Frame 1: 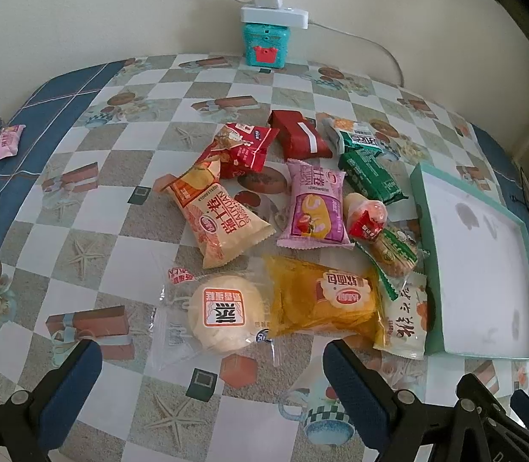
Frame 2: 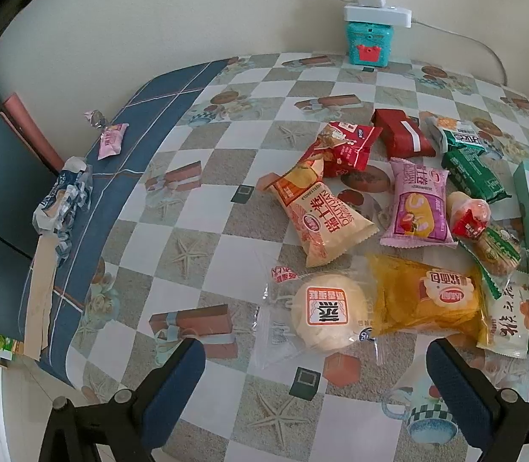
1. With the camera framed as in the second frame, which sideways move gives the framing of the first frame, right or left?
right
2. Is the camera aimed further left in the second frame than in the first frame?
yes
